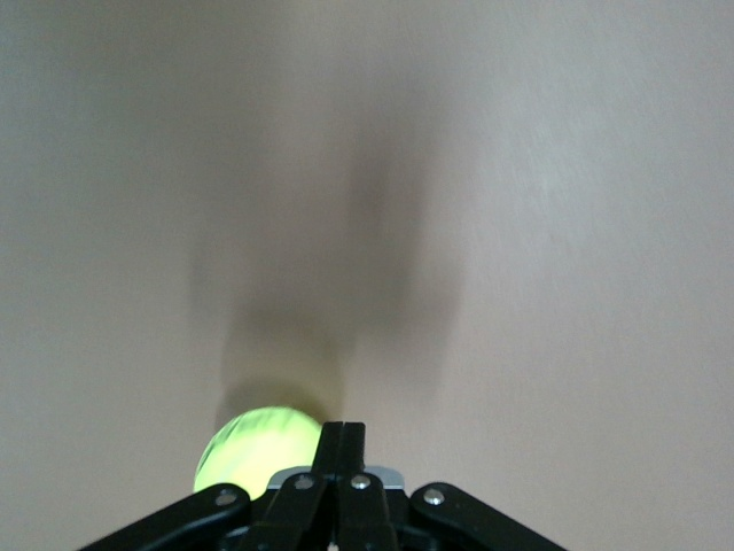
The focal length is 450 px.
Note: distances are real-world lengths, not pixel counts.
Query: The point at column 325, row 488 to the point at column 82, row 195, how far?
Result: 6.9 inches
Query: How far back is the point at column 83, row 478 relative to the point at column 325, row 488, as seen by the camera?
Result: 5.1 inches
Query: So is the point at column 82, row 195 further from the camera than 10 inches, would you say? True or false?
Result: false
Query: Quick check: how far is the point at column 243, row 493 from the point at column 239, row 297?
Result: 4.2 inches
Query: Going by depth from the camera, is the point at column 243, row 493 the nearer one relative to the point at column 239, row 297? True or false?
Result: true
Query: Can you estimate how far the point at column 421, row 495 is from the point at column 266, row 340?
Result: 4.7 inches
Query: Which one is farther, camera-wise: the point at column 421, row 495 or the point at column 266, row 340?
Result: the point at column 266, row 340
